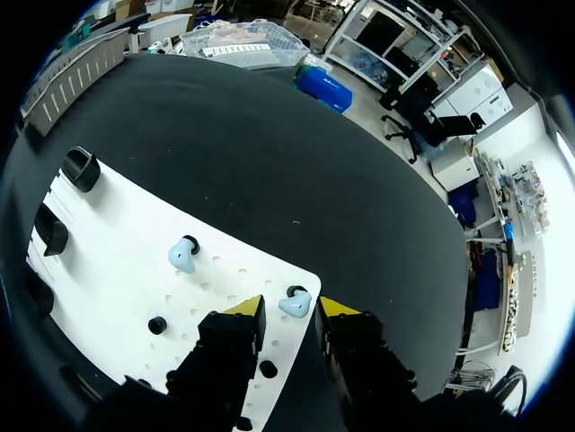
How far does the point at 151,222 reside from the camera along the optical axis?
0.364ft

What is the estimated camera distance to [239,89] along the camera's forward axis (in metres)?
0.19

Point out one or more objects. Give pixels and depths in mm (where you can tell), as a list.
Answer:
- light-blue earbud (295, 304): 99 mm
- board (109, 262)

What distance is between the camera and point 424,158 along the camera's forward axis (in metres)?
1.94

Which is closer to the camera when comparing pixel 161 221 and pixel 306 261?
pixel 161 221

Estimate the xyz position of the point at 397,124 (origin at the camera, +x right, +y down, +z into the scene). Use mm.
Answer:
(1253, -1195, 1748)

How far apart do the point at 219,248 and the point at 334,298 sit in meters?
0.10

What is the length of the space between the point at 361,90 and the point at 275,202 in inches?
109.43

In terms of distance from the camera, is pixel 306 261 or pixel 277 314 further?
pixel 306 261

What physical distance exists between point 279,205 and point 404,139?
2.35m

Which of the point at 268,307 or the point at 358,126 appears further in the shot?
the point at 358,126

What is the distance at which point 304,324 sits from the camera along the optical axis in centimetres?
12.9

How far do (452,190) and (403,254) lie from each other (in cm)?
279.1

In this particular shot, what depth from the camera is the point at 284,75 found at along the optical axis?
0.48 m

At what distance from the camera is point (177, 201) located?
0.13 m

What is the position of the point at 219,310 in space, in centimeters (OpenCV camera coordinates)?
(-4.8, 5.6, 11.2)

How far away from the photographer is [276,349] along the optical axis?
11.6cm

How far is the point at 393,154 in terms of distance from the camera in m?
0.26
